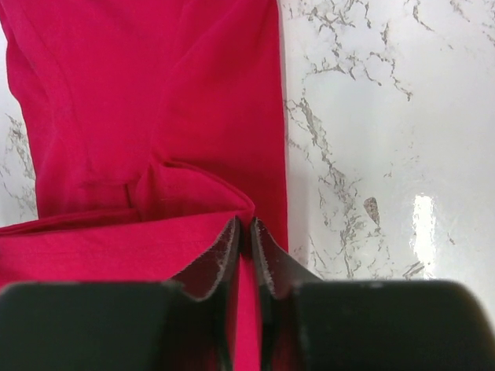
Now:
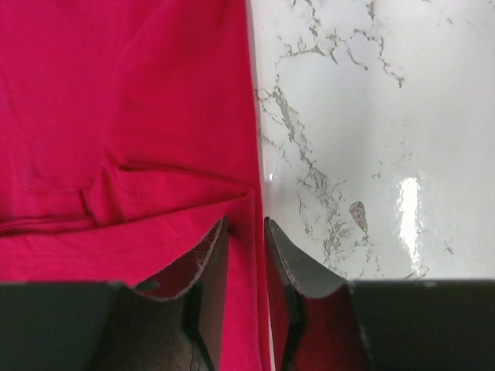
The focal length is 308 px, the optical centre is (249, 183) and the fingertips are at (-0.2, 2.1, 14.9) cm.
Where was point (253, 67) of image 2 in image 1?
[283, 82]
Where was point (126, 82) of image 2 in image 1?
[176, 93]
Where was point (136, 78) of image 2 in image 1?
[185, 89]
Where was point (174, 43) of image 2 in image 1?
[218, 61]
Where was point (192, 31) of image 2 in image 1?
[233, 52]
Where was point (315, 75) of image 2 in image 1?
[336, 89]
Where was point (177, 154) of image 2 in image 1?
[215, 154]
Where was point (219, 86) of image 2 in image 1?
[254, 97]
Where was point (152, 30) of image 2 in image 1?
[201, 50]
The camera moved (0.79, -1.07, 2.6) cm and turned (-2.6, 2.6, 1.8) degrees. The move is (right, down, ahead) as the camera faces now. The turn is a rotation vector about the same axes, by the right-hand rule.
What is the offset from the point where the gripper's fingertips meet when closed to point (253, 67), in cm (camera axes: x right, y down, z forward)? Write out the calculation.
Match in image 1: (283, 82)
Lens distortion: small
Corrected for the turn = (283, 82) rotated by (2.6, -2.6, -1.8) degrees = (266, 66)
Disparity in x = 266 - 253 = 13 px
Pixels from centre = 266 - 249 = 17 px
Depth = (focal length · move right - pixels from centre · move ahead) / disparity = (308 · 0.79 - 17 · 2.6) / 13 = (243.32 - 44.2) / 13 = 199.12 / 13 = 15.3 cm
Right of the camera = (x - centre x) · depth / focal length = (253 - 249) · 15.3 / 308 = 0.2 cm
Down from the camera = (y - centre y) · depth / focal length = (67 - 183) · 15.3 / 308 = -5.8 cm
From the fingertips = (right, down, depth) - fingertips = (0.2, -5.8, 15.3) - (-0.2, 2.1, 14.9) = (0.4, -7.9, 0.4) cm
If I closed now, would that point be between the fingertips? no
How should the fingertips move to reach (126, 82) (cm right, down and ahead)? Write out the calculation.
Match in image 1: (176, 93)
Lens distortion: small
Corrected for the turn = (176, 93) rotated by (2.6, -2.6, -1.8) degrees = (157, 79)
Disparity in x = 157 - 126 = 31 px
Pixels from centre = 157 - 249 = -92 px
Depth = (focal length · move right - pixels from centre · move ahead) / disparity = (308 · 0.79 - (-92) · 2.6) / 31 = (243.32 - (-239.2)) / 31 = 482.52 / 31 = 15.6 cm
Right of the camera = (x - centre x) · depth / focal length = (126 - 249) · 15.6 / 308 = -6.2 cm
Down from the camera = (y - centre y) · depth / focal length = (82 - 183) · 15.6 / 308 = -5.1 cm
From the fingertips = (right, down, depth) - fingertips = (-6.2, -5.1, 15.6) - (-0.2, 2.1, 14.9) = (-6.0, -7.2, 0.7) cm
If I closed now, would that point be between the fingertips? no
